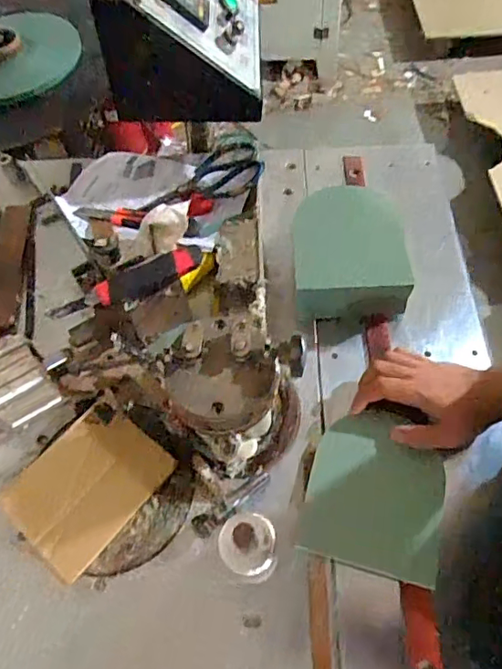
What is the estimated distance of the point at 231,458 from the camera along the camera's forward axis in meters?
0.633

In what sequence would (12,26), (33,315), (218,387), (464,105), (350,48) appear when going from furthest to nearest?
(350,48) → (464,105) → (12,26) → (33,315) → (218,387)

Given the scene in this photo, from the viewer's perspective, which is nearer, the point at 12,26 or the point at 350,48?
the point at 12,26

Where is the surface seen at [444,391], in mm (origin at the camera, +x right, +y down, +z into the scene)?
(219, 64, 604)

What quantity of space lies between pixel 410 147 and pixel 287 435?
0.568 meters

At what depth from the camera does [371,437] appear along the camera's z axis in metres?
0.621

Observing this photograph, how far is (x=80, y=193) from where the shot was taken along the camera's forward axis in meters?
0.896

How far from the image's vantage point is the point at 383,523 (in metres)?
0.597

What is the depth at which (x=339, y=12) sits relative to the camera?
2127mm

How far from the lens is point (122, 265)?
26.70 inches

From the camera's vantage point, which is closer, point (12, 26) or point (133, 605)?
point (133, 605)

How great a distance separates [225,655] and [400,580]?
193mm

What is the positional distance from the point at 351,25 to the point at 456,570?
7.864ft

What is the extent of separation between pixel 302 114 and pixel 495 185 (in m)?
0.848

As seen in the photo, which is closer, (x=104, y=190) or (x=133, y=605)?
(x=133, y=605)

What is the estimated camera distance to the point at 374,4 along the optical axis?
2435 mm

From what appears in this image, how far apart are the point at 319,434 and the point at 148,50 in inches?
22.87

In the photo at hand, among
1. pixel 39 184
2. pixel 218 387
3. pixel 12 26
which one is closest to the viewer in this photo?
pixel 218 387

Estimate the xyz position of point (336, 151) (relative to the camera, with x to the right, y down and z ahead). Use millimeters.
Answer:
(143, -307, 875)

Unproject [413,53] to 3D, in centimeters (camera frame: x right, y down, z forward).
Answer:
(71.1, -123.4, 226.8)

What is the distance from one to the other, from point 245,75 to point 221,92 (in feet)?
0.168

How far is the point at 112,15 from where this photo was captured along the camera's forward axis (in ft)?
2.247

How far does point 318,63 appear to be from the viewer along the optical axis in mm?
2240
